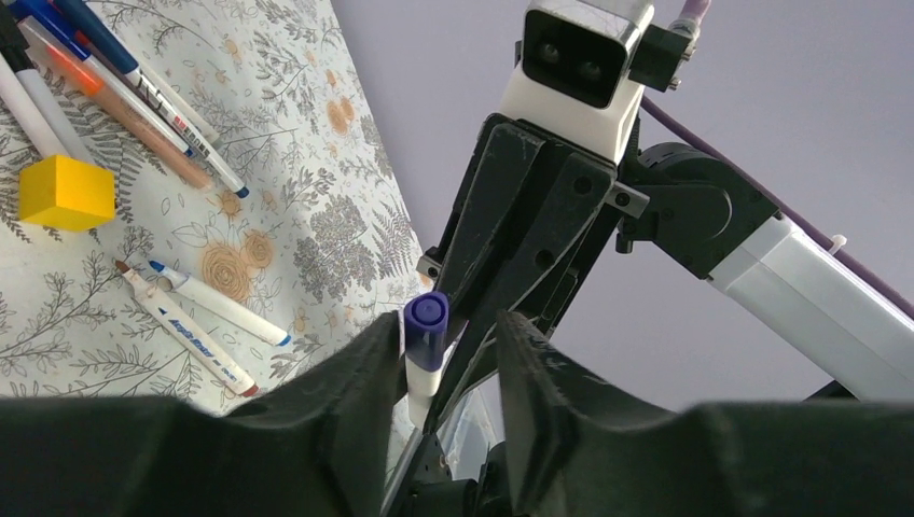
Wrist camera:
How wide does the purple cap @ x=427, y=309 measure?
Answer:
0.011 m
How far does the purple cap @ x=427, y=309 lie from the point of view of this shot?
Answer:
0.125 m
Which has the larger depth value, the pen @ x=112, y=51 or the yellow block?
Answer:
the pen
